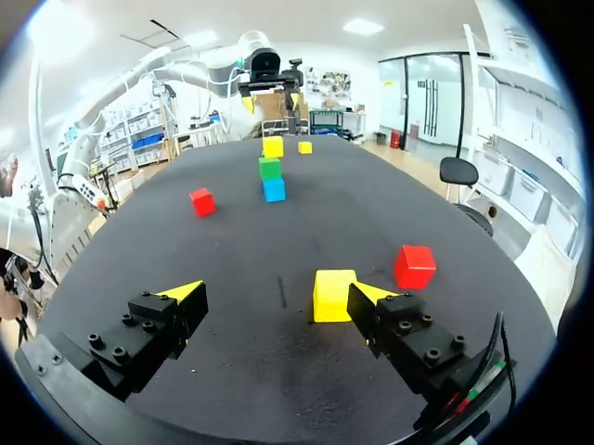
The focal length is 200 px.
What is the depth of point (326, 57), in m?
3.33
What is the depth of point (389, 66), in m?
3.17
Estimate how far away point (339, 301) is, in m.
0.12
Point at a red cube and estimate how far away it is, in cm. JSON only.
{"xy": [415, 268], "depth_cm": 13.5}
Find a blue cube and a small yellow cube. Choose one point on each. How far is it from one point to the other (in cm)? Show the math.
Blue cube: pixel (275, 194), depth ≈ 29.7 cm
Small yellow cube: pixel (303, 147), depth ≈ 53.0 cm
Difference across the image ≈ 17.4 cm
Depth difference = 53.0 - 29.7 = 23.3 cm
Distance = √(difference across the image² + depth difference²) = √(17.4² + 23.3²) = 29.1 cm
